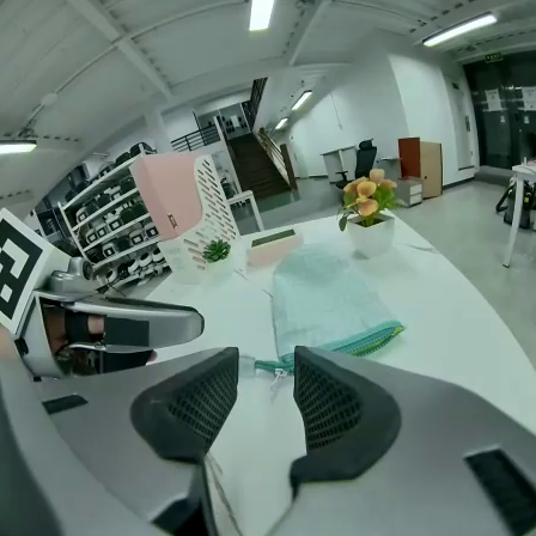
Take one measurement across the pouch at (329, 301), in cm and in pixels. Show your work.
Real size: about 14.0 cm
Opposite edges: (273, 309), (378, 295)
Size in pixels = sqrt((378 - 273)^2 + (309 - 295)^2) = 106 px
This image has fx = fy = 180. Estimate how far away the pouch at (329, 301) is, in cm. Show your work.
Distance = focal length * real size / size in pixels = 180 * 14.0 / 106 = 23.8 cm
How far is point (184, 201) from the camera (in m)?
0.42
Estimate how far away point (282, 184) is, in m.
4.90
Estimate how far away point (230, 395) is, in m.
0.09
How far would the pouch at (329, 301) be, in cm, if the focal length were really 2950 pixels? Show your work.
Distance = focal length * real size / size in pixels = 2950 * 14.0 / 106 = 389.6 cm
